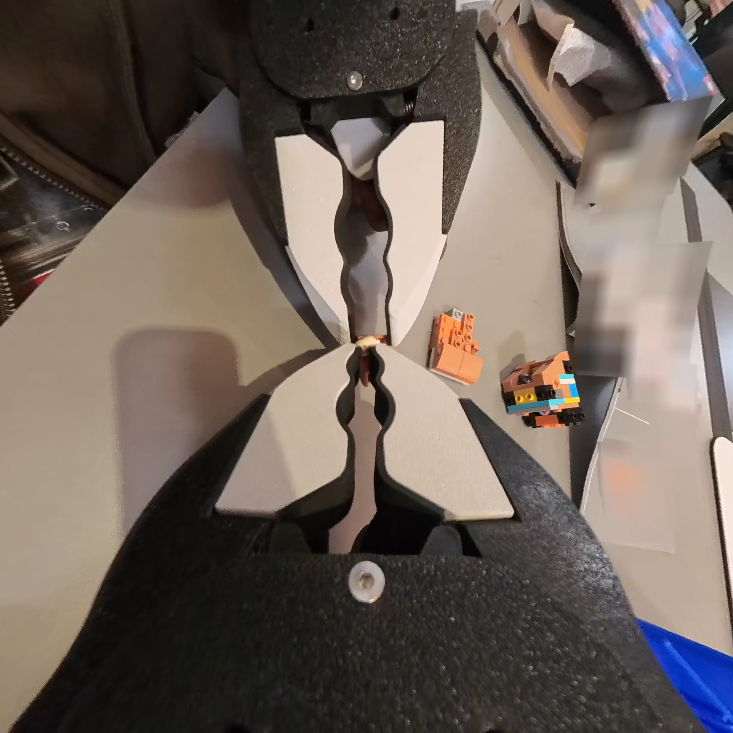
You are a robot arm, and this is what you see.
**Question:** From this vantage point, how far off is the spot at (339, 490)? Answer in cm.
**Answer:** 7 cm

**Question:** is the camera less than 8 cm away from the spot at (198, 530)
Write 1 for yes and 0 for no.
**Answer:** 1

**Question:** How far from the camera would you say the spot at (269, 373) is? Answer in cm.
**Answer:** 16 cm

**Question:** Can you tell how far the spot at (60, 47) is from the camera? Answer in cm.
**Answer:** 11 cm

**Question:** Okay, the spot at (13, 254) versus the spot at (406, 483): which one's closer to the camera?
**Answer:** the spot at (406, 483)

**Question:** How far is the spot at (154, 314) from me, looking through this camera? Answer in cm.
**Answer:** 14 cm

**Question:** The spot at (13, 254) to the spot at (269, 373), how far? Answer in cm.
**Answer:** 12 cm

